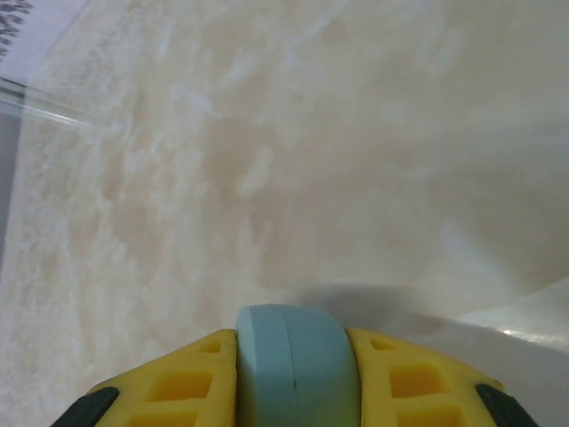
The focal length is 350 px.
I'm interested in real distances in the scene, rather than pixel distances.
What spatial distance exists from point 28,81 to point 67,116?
23.8 centimetres

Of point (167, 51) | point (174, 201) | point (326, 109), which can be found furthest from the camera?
point (167, 51)

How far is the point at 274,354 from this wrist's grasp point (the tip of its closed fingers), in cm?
2.3

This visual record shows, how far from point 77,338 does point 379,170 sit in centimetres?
26.4

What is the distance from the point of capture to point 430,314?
97 millimetres

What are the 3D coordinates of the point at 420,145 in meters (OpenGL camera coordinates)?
(0.041, 0.022, -0.105)

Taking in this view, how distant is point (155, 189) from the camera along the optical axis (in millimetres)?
211

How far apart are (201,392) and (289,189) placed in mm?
84

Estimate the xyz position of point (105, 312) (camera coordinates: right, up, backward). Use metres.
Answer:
(-0.123, -0.065, -0.238)

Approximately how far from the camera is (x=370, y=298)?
11.0 cm

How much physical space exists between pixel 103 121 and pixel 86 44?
4.73 inches

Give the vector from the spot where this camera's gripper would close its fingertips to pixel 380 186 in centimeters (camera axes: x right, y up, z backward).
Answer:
(3.0, 4.5, -1.9)

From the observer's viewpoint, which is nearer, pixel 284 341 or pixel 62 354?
pixel 284 341

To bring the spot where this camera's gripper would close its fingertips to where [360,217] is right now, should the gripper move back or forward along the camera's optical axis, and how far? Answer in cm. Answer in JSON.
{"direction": "forward", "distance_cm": 2.2}

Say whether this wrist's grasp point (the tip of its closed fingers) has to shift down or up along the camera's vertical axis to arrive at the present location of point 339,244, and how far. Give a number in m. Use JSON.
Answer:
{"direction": "up", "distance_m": 0.026}

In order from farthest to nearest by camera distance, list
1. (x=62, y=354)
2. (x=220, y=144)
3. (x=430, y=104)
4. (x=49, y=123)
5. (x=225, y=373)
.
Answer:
(x=49, y=123) > (x=62, y=354) > (x=220, y=144) > (x=430, y=104) > (x=225, y=373)

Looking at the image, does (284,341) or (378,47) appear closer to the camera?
(284,341)

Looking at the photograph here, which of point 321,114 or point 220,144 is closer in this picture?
point 321,114

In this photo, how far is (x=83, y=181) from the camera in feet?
0.98

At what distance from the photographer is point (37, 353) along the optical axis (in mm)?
325

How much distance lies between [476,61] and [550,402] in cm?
8.7

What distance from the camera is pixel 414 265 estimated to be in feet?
0.33

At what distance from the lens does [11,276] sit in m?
0.43

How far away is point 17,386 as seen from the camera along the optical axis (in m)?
0.36

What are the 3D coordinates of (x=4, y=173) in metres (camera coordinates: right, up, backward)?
(-0.430, 0.068, -0.531)

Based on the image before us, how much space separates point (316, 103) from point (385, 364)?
97 millimetres

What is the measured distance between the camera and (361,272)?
11.3cm
